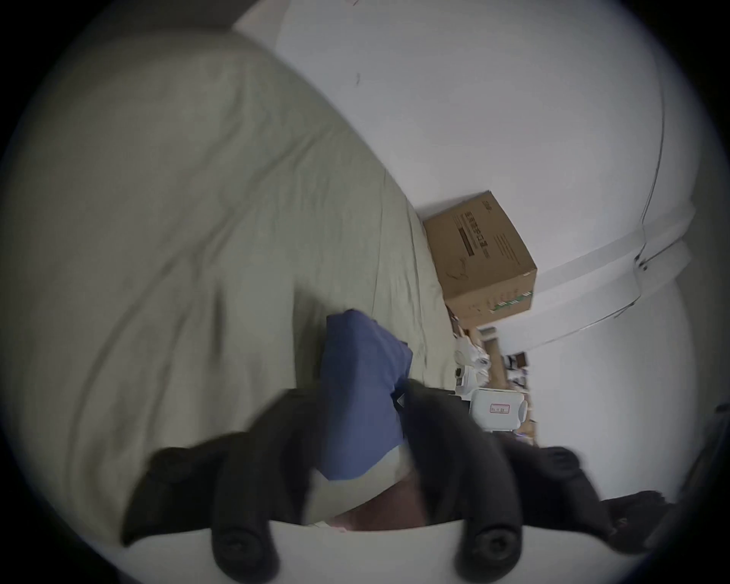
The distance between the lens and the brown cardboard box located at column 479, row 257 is one hundred centimetres.
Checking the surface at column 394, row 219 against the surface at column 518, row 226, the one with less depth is the surface at column 394, row 219.
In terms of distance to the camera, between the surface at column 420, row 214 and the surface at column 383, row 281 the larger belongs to the surface at column 420, row 214.
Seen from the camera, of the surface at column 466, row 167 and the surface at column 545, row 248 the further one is the surface at column 545, row 248.
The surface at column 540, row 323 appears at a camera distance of two hundred fifty-two centimetres.
